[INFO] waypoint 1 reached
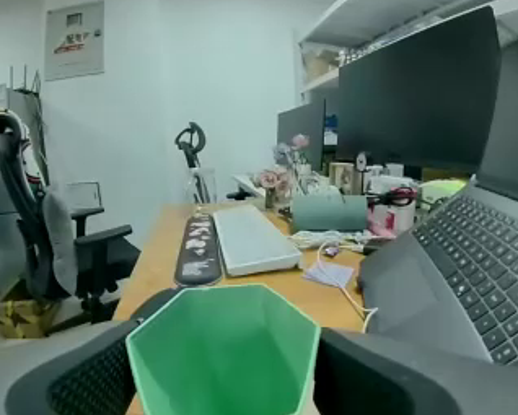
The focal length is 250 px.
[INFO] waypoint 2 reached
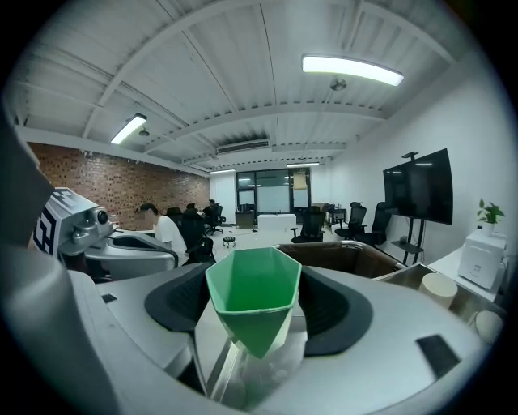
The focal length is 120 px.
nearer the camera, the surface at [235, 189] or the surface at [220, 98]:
the surface at [220, 98]
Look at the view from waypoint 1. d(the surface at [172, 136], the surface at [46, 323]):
60 inches
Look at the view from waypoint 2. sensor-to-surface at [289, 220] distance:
172 inches
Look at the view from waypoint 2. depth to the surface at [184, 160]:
146 inches
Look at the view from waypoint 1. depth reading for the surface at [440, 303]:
9 inches
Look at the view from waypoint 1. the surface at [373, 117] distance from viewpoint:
30 inches
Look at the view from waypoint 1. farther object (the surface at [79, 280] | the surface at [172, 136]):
the surface at [172, 136]
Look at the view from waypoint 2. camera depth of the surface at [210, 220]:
167 inches
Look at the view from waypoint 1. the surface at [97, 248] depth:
33 inches
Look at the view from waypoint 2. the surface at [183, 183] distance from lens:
162 inches
